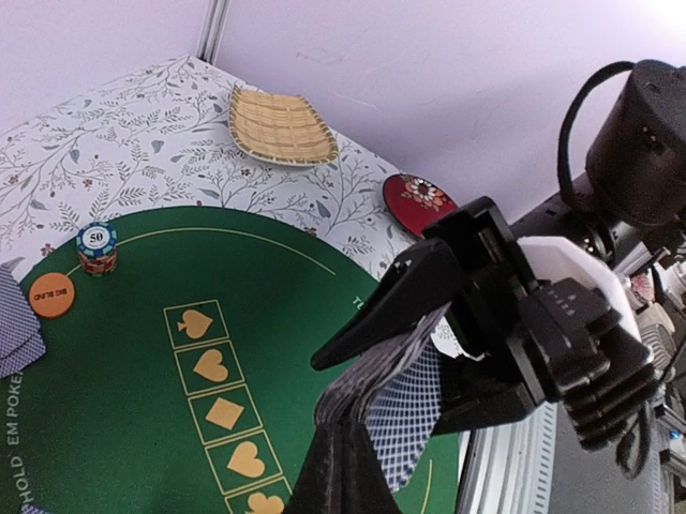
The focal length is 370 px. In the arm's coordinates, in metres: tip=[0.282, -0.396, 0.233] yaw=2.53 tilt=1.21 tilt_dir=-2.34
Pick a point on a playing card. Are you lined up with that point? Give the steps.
Playing card: pixel (32, 350)
Going straight down, the gripper lands at: (235, 486)
Gap right in the image ≈ -0.199 m
Gap up in the image ≈ 0.067 m
Image right, in the arm's axes = (cos(yaw), sin(yaw)) = (cos(2.53), sin(2.53)) = (-0.819, 0.574)
Image up, in the arm's axes = (-sin(yaw), cos(yaw)) = (-0.574, -0.819)
Move = gap right × image right + gap up × image up = -0.199 × (-0.819, 0.574) + 0.067 × (-0.574, -0.819) = (0.125, -0.169) m
Target = tip + move = (0.282, -0.396) + (0.125, -0.169) = (0.407, -0.565) m
Length of the move = √(0.125² + (-0.169)²) = 0.210 m
Lined up (within 0.02 m)? 0.210 ≥ 0.02, so no
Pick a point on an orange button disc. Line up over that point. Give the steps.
Orange button disc: pixel (50, 295)
Going straight down, the gripper lands at: (235, 486)
Gap right in the image ≈ -0.205 m
Gap up in the image ≈ 0.126 m
Image right, in the arm's axes = (cos(yaw), sin(yaw)) = (cos(2.53), sin(2.53)) = (-0.819, 0.574)
Image up, in the arm's axes = (-sin(yaw), cos(yaw)) = (-0.574, -0.819)
Move = gap right × image right + gap up × image up = -0.205 × (-0.819, 0.574) + 0.126 × (-0.574, -0.819) = (0.096, -0.221) m
Target = tip + move = (0.282, -0.396) + (0.096, -0.221) = (0.378, -0.617) m
Length of the move = √(0.096² + (-0.221)²) = 0.241 m
Lined up before the move (within 0.02 m)? 0.241 ≥ 0.02, so no
